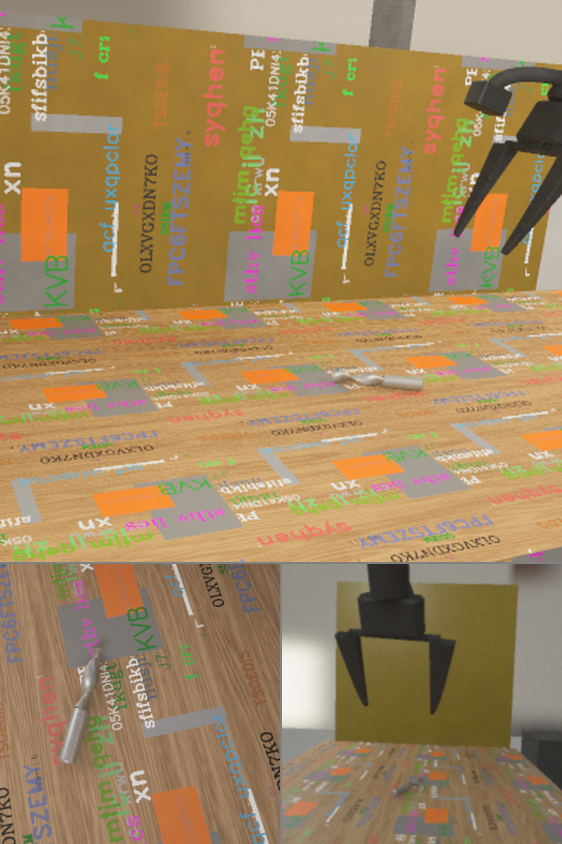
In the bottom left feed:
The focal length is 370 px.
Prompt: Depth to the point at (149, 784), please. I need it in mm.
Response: 257 mm.

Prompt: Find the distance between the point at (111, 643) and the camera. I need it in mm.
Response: 284 mm.

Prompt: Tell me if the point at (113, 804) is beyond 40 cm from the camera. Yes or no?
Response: No.

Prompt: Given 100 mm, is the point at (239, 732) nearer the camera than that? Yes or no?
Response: No.

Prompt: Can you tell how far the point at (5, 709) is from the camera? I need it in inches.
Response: 10.3 in.

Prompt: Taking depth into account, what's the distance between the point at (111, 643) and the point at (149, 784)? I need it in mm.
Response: 107 mm.

